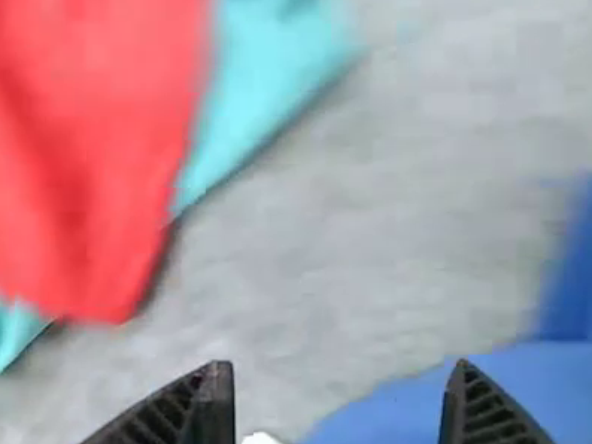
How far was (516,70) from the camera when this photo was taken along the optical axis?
24.9cm

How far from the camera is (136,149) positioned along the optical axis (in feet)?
0.75

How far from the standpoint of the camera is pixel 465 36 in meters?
0.25

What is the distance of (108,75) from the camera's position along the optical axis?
229 mm

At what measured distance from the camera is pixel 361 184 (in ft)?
0.81

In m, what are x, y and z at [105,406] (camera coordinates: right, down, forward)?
(-0.072, 0.069, 0.249)

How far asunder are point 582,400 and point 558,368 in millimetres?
14

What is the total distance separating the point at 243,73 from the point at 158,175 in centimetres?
4.5

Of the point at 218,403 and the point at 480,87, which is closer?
the point at 218,403

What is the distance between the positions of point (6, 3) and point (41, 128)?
0.148ft

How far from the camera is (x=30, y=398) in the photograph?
0.25 meters

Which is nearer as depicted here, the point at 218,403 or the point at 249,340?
the point at 218,403

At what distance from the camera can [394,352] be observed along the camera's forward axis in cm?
25.2

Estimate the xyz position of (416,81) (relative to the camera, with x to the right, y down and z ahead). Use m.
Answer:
(0.043, -0.050, 0.248)

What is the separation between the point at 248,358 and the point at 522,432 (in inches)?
6.14

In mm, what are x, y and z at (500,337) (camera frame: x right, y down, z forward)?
(75, 43, 253)

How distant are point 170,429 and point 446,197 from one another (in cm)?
16.7

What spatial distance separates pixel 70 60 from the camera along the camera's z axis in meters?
0.23

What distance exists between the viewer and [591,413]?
0.827ft

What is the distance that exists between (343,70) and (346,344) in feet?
0.33
